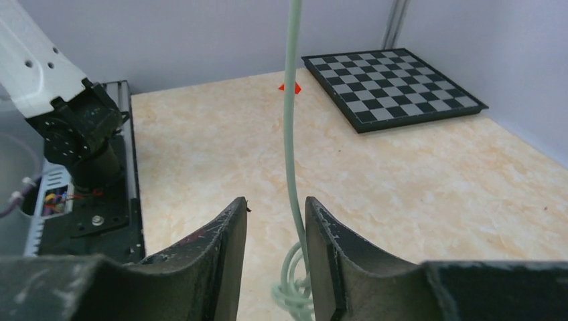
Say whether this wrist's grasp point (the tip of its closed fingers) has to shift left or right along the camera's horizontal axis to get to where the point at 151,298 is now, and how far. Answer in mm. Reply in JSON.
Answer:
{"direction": "left", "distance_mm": 17}

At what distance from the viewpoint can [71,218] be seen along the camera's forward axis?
1.250ft

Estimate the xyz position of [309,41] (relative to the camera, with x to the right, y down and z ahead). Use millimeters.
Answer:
(67, -320, 760)

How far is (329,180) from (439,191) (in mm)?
178

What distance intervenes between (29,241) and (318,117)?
492 mm

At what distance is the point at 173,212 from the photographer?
16.17 inches

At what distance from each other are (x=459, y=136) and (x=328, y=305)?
1.980 ft

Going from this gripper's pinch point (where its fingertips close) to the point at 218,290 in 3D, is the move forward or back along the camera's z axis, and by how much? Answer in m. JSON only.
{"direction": "back", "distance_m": 0.072}

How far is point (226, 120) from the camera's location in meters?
0.571

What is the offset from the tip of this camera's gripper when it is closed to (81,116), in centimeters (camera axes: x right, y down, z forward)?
(-22.9, -7.3, 18.1)

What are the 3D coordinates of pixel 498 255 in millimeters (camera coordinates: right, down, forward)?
(288, 125, 385)

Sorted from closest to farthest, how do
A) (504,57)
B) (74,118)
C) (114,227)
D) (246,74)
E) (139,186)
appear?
(74,118), (114,227), (139,186), (504,57), (246,74)

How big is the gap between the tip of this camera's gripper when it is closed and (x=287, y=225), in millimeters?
264

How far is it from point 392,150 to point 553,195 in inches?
10.28

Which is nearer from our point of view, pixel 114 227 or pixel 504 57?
pixel 114 227

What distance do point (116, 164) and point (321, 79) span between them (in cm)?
45.7

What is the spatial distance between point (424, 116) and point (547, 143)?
9.33 inches

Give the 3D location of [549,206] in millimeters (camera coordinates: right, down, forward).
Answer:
(418, 70, 451)

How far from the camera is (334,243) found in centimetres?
8.7

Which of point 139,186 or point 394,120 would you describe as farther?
point 394,120

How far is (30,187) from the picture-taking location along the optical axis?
1.381 feet

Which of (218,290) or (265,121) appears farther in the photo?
(265,121)

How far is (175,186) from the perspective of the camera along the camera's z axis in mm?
444

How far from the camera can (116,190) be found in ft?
1.371

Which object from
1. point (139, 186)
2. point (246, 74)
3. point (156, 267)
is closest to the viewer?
point (156, 267)

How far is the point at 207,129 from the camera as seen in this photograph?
0.548 meters

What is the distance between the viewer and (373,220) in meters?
0.417
